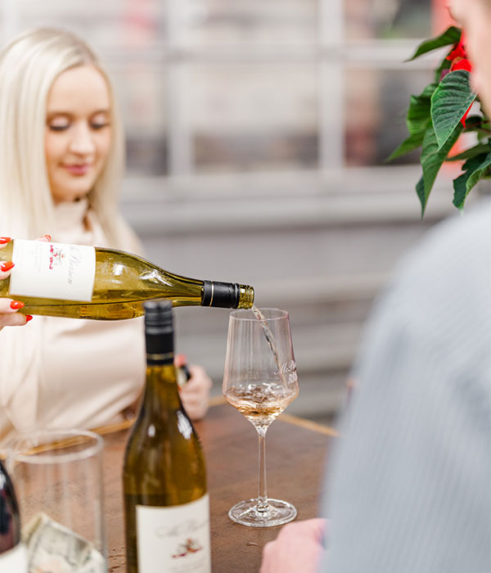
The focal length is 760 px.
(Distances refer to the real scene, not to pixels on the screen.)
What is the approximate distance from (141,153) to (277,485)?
200cm

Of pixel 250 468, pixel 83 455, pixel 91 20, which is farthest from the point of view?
pixel 91 20

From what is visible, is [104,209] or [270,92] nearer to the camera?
[104,209]

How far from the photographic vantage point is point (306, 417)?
2965 mm

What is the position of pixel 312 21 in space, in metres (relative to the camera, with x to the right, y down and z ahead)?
(0.25, -0.98, 2.81)

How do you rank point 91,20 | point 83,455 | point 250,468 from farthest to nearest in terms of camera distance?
point 91,20 → point 250,468 → point 83,455

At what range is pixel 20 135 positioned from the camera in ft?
4.69

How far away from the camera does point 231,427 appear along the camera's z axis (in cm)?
124

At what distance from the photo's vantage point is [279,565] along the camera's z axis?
2.08 feet

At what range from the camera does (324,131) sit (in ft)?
9.57

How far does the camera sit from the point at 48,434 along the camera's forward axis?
628mm

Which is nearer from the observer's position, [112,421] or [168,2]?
[112,421]

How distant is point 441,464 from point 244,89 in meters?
2.57

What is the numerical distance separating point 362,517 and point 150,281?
2.63 ft

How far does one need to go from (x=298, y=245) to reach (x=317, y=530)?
7.54 feet

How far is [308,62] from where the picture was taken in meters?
2.84

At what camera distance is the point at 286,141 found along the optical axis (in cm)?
288

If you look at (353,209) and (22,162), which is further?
(353,209)

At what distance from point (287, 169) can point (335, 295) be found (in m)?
0.52

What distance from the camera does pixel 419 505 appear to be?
0.37 metres

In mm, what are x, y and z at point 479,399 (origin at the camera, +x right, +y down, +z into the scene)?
(109, 53, 354)

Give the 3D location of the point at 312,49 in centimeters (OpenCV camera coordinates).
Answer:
(25, -88, 282)

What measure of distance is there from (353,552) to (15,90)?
1242mm
